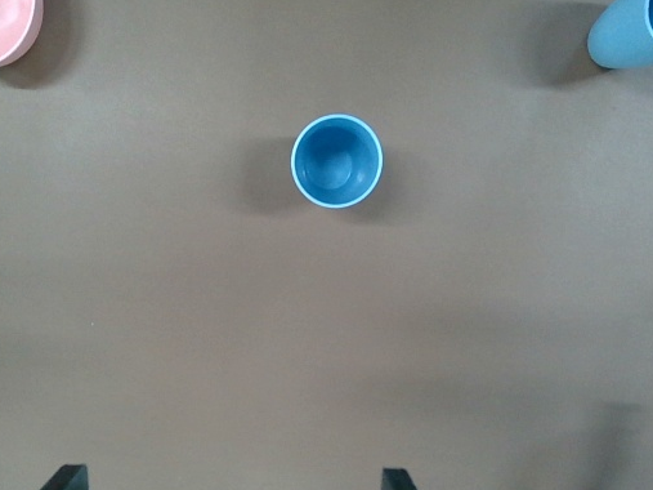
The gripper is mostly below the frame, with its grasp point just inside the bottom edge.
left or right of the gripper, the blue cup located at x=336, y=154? Right
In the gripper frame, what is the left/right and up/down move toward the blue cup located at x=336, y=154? Right by 8.3 cm, up by 16.9 cm
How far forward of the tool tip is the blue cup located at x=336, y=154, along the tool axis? 38.6 cm
